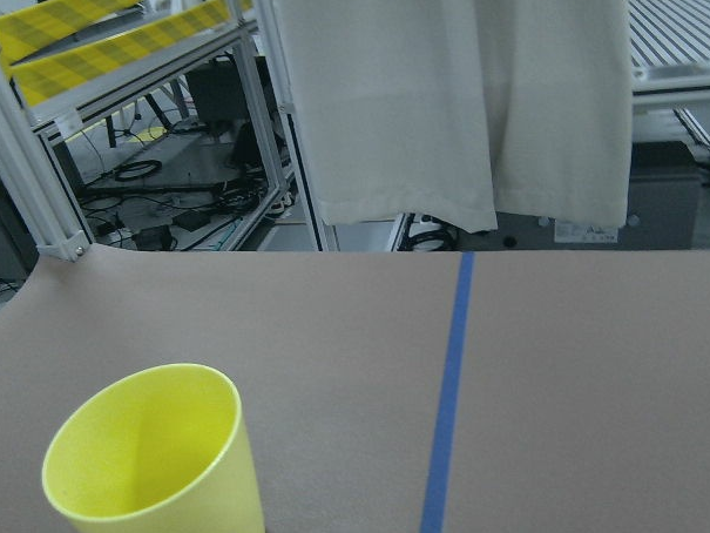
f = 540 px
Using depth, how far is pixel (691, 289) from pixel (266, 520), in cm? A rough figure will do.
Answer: My estimate is 33 centimetres.
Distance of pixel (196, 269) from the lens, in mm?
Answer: Somewhere near 539 millimetres.
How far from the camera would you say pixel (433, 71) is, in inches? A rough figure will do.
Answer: I'd estimate 27 inches.
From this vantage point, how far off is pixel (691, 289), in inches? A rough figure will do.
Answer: 15 inches from the camera.
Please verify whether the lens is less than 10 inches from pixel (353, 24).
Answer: no
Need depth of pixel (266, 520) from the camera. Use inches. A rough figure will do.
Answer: It's 11 inches away.
